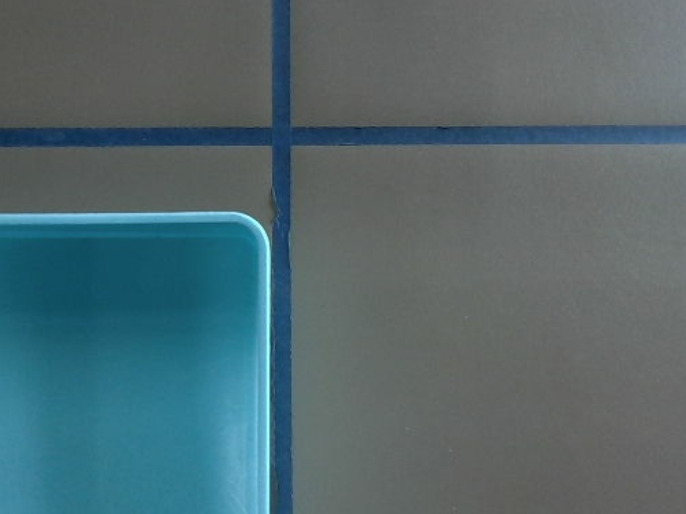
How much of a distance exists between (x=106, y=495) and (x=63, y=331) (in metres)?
0.091

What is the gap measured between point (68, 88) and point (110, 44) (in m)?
0.033

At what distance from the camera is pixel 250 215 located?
0.348 metres

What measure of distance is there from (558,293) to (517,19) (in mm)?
155

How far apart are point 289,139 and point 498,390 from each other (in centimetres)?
18.2

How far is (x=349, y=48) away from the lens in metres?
0.347

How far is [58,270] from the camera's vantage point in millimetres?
339

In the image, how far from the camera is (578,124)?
0.357m

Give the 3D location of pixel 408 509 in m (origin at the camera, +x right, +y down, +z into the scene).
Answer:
(0.036, 0.140, 0.361)

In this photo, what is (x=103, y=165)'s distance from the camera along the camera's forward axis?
341 mm

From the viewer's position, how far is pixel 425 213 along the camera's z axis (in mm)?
354

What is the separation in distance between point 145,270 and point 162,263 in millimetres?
10

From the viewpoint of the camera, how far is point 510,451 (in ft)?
1.191

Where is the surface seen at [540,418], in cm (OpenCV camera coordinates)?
(11.1, 9.0, 36.4)

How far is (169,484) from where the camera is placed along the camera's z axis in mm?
347

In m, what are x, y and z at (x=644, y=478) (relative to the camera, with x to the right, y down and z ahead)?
(0.170, 0.125, 0.369)

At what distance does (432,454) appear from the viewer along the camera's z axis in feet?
1.182

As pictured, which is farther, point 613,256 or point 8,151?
point 613,256

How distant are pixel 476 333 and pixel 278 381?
113mm
